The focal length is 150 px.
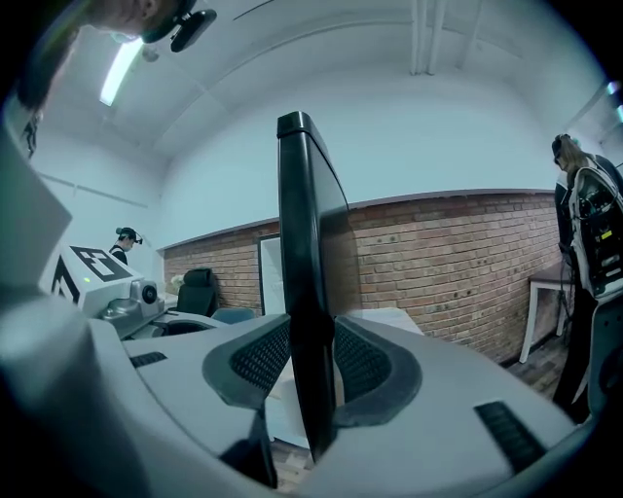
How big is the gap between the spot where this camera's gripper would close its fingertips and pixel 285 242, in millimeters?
57

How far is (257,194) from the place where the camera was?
108.3cm

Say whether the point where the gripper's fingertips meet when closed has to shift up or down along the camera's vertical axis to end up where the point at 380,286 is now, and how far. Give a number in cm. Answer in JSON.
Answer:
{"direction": "down", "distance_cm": 21.0}

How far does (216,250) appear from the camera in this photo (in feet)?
4.432

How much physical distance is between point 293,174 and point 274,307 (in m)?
0.669

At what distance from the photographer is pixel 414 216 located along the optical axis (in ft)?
2.776

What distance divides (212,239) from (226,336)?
5.474ft

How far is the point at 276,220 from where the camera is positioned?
1.060 m

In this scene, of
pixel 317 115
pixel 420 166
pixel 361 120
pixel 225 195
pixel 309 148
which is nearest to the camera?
pixel 309 148

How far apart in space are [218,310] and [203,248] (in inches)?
33.40

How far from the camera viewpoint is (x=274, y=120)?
3.721 feet

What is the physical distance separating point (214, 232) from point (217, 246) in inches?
7.36

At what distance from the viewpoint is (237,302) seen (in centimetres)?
120.3

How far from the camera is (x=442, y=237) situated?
77.6 centimetres

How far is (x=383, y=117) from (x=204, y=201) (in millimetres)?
1790

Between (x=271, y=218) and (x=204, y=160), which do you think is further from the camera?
(x=204, y=160)

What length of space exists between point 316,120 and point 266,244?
3.612 ft

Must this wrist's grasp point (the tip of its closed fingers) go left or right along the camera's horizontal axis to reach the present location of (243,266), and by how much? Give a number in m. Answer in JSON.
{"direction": "left", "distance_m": 0.594}

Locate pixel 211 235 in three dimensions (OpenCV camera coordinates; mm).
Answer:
(-991, -92, 1285)

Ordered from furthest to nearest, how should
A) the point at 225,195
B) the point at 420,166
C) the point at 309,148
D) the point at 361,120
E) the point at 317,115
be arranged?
the point at 225,195
the point at 317,115
the point at 361,120
the point at 420,166
the point at 309,148

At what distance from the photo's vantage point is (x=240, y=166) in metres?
1.186

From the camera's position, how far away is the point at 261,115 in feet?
3.960

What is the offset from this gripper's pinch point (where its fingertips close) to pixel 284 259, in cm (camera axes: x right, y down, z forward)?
(-1.5, -4.2, 0.6)

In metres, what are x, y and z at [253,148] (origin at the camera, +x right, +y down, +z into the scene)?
(-0.544, -0.894, 1.166)

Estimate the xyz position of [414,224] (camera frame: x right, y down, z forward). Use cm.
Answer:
(65.7, -13.6, 84.3)

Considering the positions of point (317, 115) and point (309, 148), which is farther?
point (317, 115)
